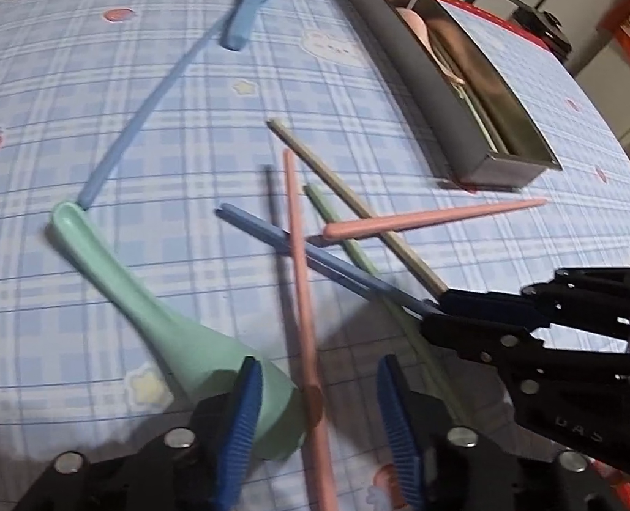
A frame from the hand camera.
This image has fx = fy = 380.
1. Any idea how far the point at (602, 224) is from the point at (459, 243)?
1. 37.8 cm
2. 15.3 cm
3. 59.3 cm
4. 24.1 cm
4. 24.1 cm
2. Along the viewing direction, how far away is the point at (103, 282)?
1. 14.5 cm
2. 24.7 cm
1. 14.5 cm
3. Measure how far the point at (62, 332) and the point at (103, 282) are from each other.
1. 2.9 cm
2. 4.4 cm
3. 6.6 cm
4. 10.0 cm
1. 2.9 cm
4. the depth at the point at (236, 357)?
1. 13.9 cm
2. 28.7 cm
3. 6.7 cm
1. 13.9 cm
